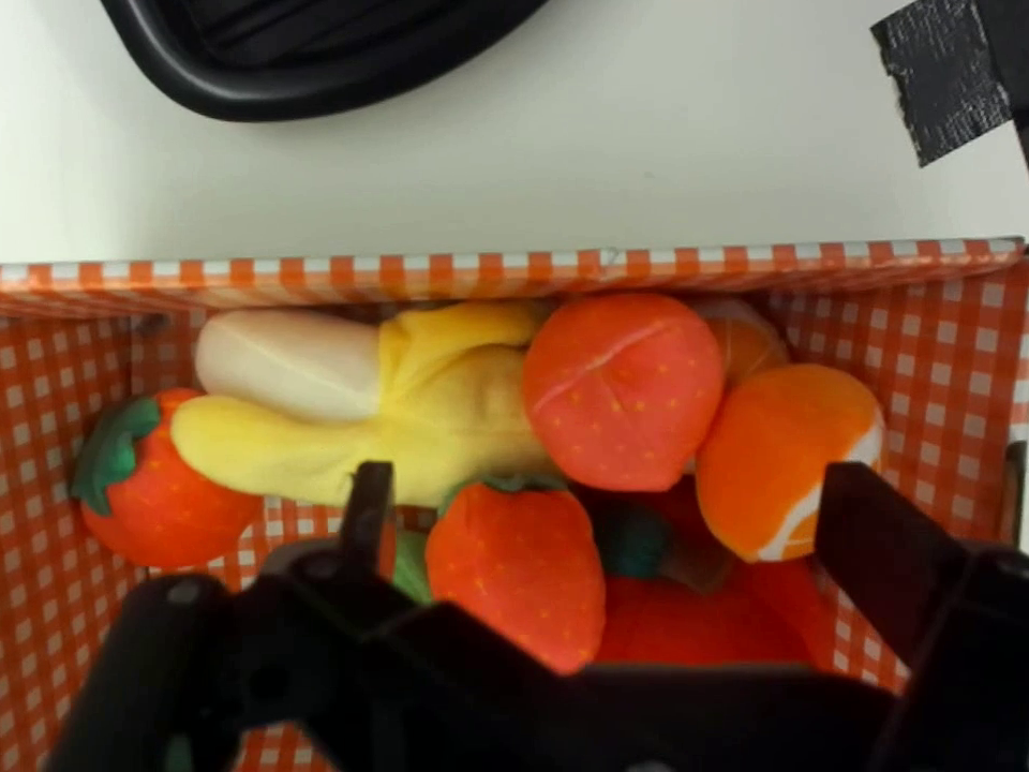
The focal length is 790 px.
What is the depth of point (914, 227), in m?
0.272
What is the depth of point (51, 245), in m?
0.266
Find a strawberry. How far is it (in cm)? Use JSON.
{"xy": [518, 575], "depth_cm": 20.0}
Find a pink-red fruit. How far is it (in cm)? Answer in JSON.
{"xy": [624, 391], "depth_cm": 19.0}
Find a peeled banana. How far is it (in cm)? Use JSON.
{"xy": [321, 441], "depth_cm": 21.4}
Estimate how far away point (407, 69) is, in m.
0.230
